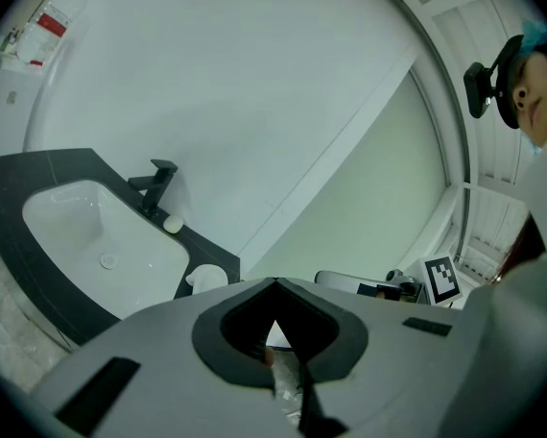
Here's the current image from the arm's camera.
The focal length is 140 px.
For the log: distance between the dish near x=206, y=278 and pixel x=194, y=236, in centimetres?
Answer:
23.7 centimetres
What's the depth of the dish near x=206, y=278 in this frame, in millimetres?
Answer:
316 millimetres
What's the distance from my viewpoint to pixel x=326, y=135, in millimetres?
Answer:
486 millimetres
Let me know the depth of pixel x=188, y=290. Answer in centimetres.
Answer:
31.5 centimetres
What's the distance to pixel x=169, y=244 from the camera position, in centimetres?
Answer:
38.7 centimetres
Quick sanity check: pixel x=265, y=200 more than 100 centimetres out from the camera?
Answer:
no
